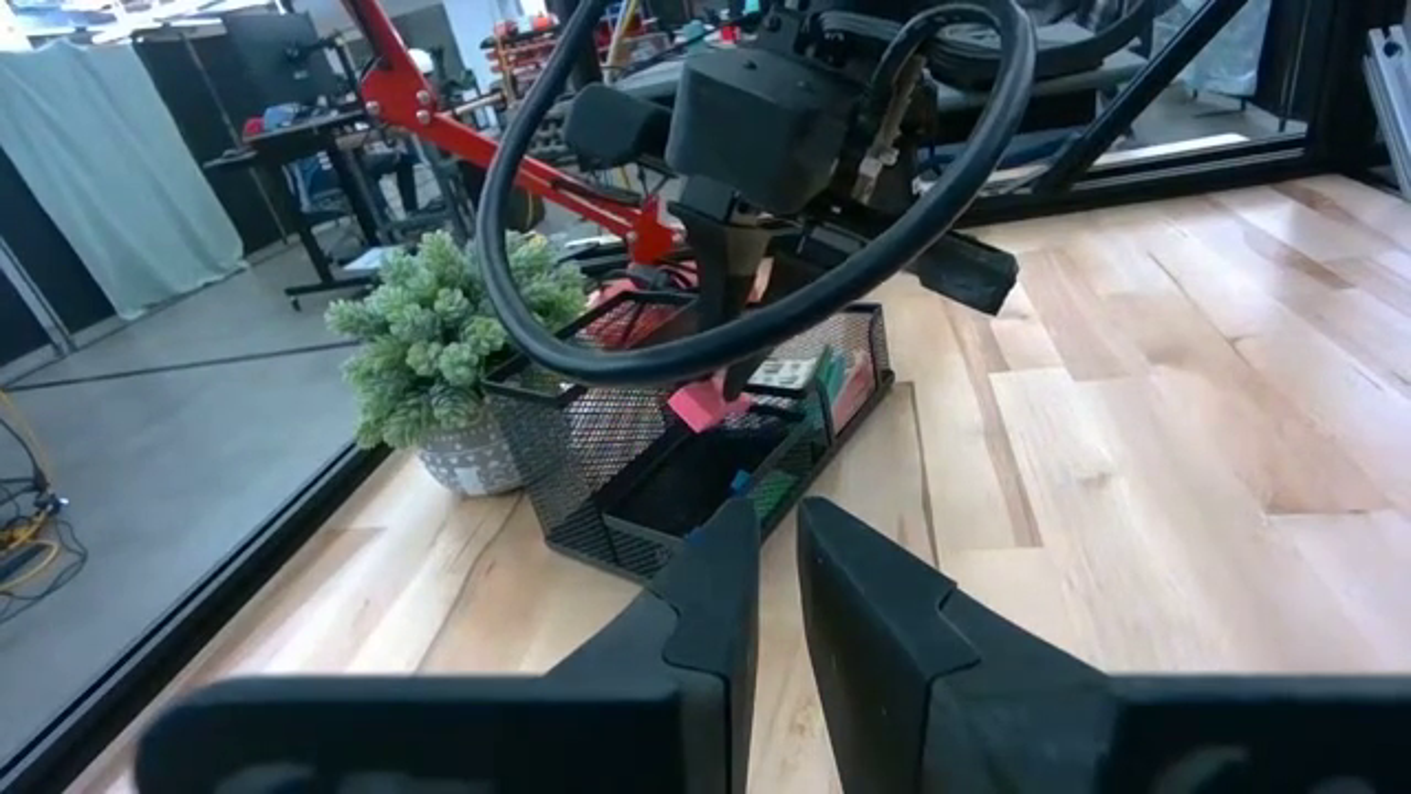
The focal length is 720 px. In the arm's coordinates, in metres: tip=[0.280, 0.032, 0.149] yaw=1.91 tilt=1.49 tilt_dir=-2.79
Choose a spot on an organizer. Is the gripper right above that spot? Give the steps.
Organizer: pixel (629, 477)
Spot straight below the gripper: below the image
Offset right in the image ≈ -0.074 m
Offset up in the image ≈ 0.218 m
Image right, in the arm's axes = (cos(yaw), sin(yaw)) = (cos(1.91), sin(1.91)) = (-0.333, 0.943)
Image up, in the arm's axes = (-sin(yaw), cos(yaw)) = (-0.943, -0.333)
Move = offset right × image right + offset up × image up = -0.074 × (-0.333, 0.943) + 0.218 × (-0.943, -0.333) = (-0.181, -0.142) m
New position = tip + move = (0.280, 0.032) + (-0.181, -0.142) = (0.099, -0.110) m
Length of the move = √((-0.181)² + (-0.142)²) = 0.230 m
Lined up (within 0.02 m)? 0.230 ≥ 0.02, so no
